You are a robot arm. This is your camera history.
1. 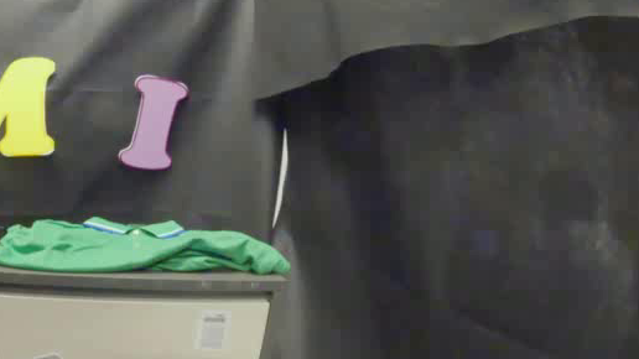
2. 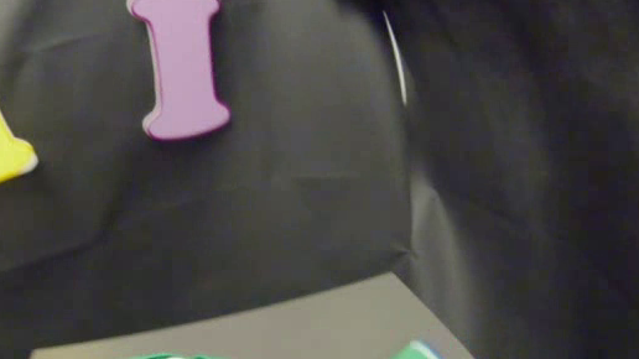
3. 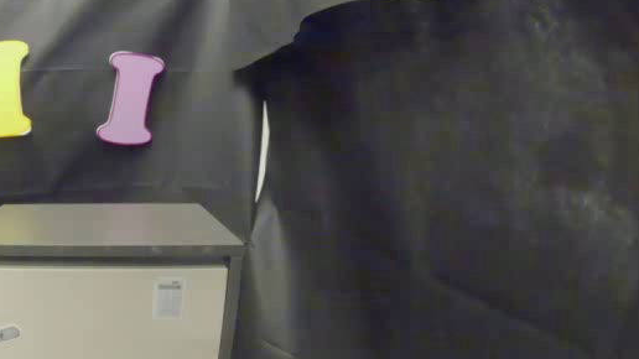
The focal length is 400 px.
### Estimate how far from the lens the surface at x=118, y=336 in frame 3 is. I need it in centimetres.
Depth: 40.7 centimeters.

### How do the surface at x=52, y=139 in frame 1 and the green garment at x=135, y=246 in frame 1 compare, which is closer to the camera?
The green garment at x=135, y=246 in frame 1 sits closer.

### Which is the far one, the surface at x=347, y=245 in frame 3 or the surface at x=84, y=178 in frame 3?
The surface at x=84, y=178 in frame 3 is deeper.

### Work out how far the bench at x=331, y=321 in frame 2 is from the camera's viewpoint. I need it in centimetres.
Depth: 31.5 centimeters.

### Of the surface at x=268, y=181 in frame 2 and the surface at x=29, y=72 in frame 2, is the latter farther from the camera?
no

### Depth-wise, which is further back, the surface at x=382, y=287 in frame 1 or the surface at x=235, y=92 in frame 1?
The surface at x=235, y=92 in frame 1 is farther.

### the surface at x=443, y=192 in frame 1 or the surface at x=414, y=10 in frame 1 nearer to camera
Looks like the surface at x=414, y=10 in frame 1.

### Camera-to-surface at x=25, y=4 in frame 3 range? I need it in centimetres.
It's roughly 77.8 centimeters from the lens.

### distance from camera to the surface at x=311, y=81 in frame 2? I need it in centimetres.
About 64.5 centimeters.

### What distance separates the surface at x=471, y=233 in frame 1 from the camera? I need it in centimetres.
Its depth is about 57.0 centimeters.

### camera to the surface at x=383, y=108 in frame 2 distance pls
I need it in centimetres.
The depth is 67.2 centimeters.

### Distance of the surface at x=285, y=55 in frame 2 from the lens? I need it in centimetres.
The surface at x=285, y=55 in frame 2 sits about 63.4 centimeters away.

